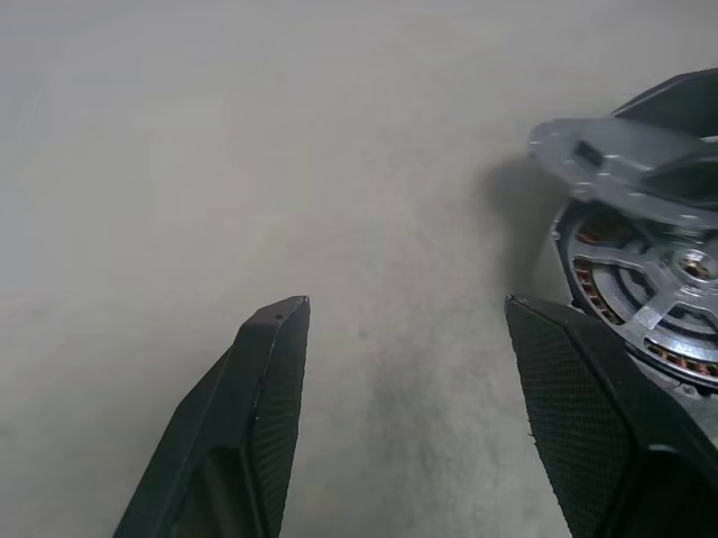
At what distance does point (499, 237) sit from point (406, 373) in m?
0.084

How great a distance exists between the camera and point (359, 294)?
181mm

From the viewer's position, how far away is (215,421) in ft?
0.204

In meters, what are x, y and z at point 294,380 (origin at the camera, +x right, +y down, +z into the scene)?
(-0.013, 0.021, 0.085)

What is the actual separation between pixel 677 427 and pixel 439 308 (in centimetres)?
12.0

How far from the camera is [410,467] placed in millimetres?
134

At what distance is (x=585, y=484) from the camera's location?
0.068 metres

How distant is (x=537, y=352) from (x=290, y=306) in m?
0.050

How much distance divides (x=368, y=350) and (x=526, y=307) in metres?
0.080

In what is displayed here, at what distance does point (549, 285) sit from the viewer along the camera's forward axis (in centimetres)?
16.2

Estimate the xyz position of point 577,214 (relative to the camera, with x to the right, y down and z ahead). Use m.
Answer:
(0.080, -0.021, 0.162)

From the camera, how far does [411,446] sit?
139mm

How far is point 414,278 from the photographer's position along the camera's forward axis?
0.613ft

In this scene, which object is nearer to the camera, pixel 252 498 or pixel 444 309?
pixel 252 498

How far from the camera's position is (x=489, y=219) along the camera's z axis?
210mm

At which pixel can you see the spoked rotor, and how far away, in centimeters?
[662,303], 13.6 centimeters

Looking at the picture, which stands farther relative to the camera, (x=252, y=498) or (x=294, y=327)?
(x=294, y=327)

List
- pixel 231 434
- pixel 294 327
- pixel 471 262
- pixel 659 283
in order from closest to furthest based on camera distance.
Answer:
1. pixel 231 434
2. pixel 294 327
3. pixel 659 283
4. pixel 471 262
